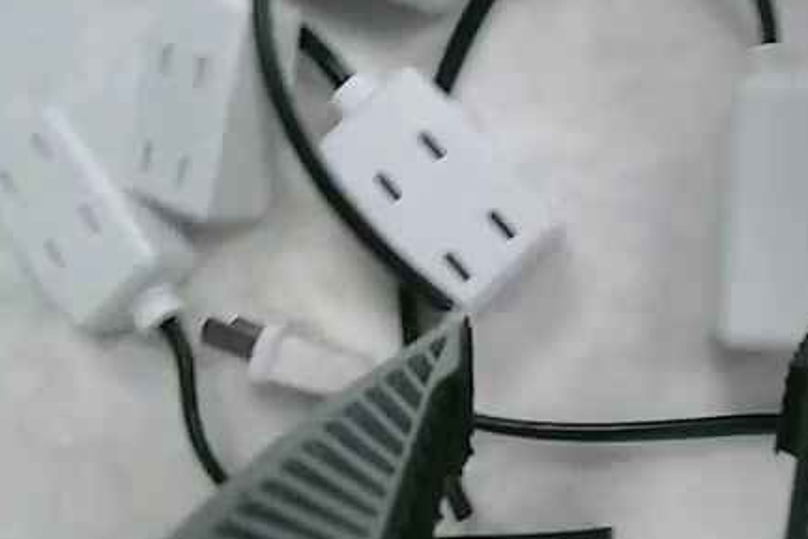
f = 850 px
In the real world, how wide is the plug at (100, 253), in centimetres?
2.7
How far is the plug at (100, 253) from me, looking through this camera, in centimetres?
18.8
